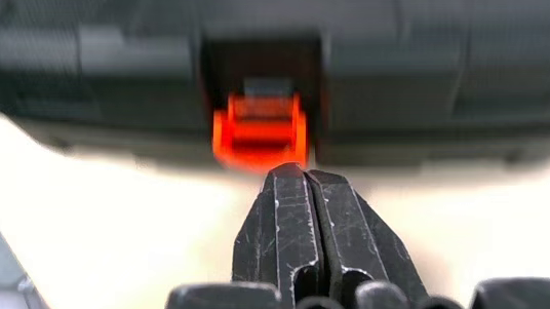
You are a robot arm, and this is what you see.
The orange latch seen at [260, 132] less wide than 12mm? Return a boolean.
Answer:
False
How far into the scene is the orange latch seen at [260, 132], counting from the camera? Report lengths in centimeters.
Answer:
12.8cm.
